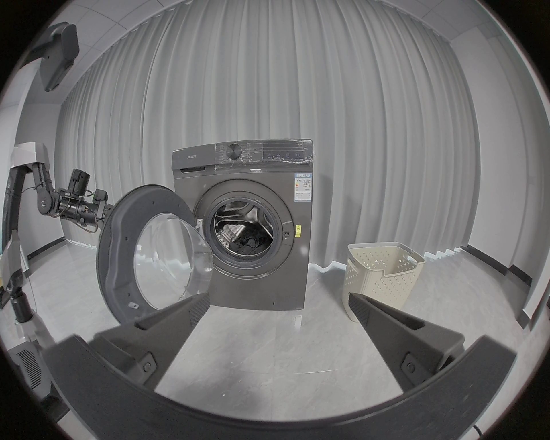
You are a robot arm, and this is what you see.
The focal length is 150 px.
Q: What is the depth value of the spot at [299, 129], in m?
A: 0.843 m or so.
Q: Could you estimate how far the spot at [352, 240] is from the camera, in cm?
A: 104.6 cm, roughly.
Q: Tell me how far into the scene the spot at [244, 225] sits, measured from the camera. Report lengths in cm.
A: Depth: 91.8 cm.
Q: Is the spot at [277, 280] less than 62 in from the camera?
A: yep
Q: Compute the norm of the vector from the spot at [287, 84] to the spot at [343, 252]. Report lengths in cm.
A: Estimated: 129.3 cm.
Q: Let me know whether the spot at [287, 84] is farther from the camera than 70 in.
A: nope
